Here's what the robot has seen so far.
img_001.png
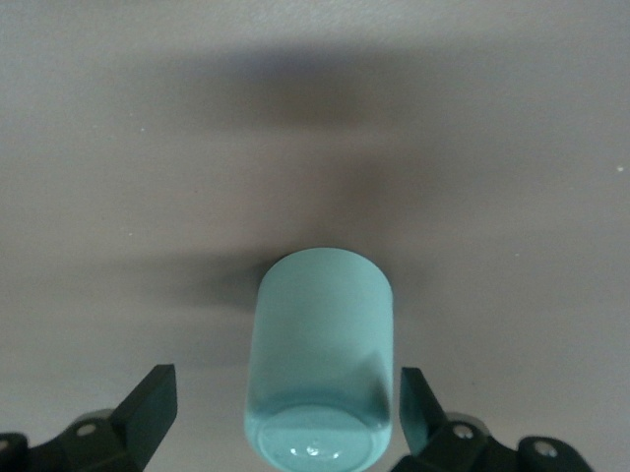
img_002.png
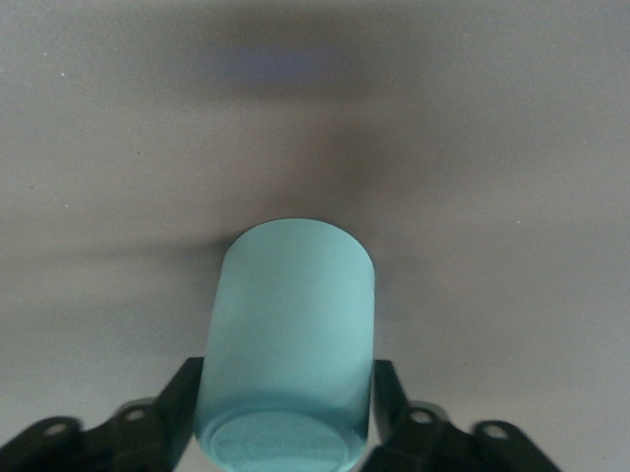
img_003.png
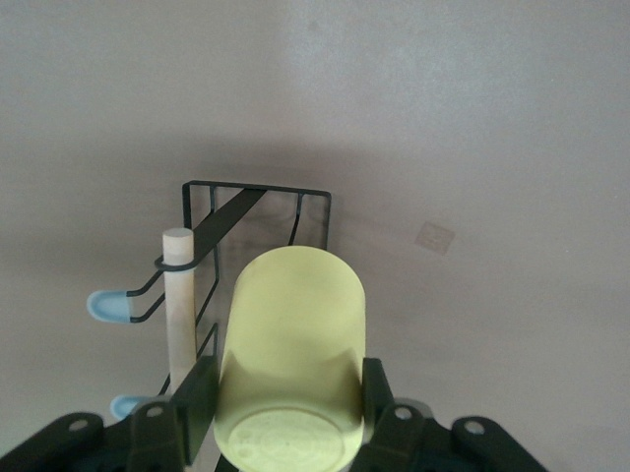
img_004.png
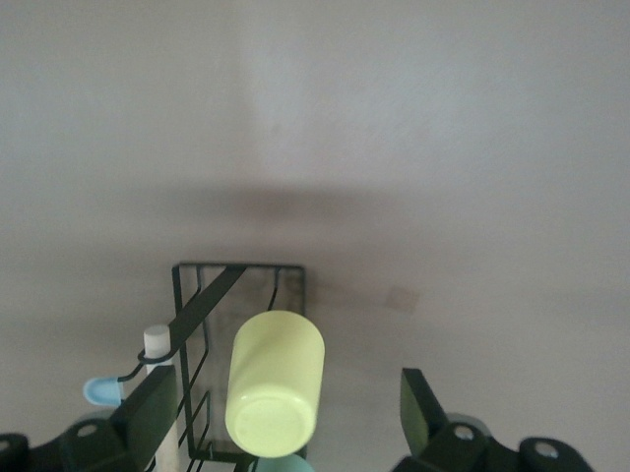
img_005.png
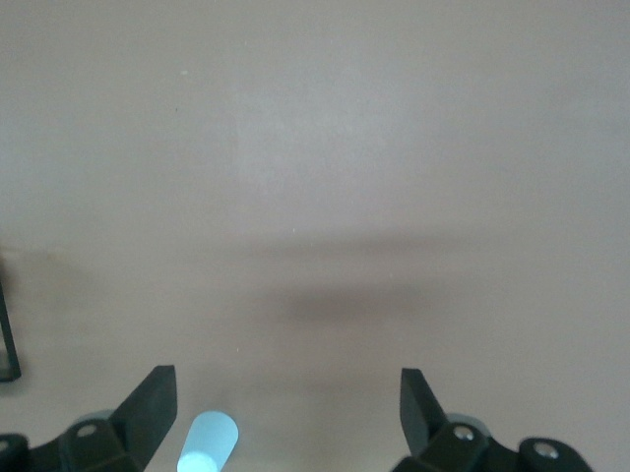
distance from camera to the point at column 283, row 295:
56cm
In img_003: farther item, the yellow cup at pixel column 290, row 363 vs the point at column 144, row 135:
the point at column 144, row 135
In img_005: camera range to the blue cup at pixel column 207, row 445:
53cm
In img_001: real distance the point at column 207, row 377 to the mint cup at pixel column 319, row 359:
14cm
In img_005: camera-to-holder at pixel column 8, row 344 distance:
58cm
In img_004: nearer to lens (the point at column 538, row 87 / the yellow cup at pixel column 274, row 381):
the yellow cup at pixel column 274, row 381
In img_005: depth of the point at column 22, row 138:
53cm
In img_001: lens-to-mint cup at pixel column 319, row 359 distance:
14cm
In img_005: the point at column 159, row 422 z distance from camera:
14cm
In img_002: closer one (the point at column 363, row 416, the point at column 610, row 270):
the point at column 363, row 416
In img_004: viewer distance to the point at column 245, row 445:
23cm
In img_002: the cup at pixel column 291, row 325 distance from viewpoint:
13cm
